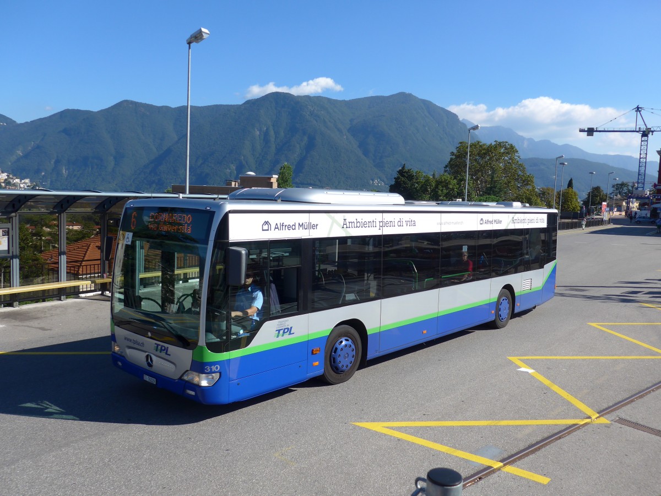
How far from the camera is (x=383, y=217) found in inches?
339

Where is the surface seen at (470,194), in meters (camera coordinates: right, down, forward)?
(15.38, -5.89, 58.53)

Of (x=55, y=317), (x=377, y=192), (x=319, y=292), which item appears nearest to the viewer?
(x=319, y=292)

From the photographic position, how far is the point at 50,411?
22.2ft

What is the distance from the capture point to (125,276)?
281 inches

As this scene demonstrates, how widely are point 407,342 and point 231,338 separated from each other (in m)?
3.88

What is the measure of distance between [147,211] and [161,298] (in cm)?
123

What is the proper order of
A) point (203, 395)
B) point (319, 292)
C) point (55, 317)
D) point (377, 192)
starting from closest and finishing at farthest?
point (203, 395), point (319, 292), point (377, 192), point (55, 317)

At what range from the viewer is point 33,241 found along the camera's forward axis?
13.5 meters

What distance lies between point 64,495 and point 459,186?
68.7 m

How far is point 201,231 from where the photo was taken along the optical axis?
249 inches

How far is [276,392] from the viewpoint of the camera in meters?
7.84

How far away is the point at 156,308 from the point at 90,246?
30.0 feet

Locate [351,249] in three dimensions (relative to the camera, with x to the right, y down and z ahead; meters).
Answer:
(0.31, 0.03, 7.96)

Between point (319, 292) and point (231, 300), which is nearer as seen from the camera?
point (231, 300)

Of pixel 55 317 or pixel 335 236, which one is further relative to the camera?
pixel 55 317

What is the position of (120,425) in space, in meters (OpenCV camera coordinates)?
(-2.52, 2.12, 6.40)

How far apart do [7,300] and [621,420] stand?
1323 centimetres

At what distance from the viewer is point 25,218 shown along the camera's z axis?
43.1ft

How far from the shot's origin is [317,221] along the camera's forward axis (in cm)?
749

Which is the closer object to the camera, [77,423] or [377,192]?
[77,423]

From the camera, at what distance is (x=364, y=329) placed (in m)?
8.25

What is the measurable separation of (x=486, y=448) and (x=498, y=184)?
225 feet
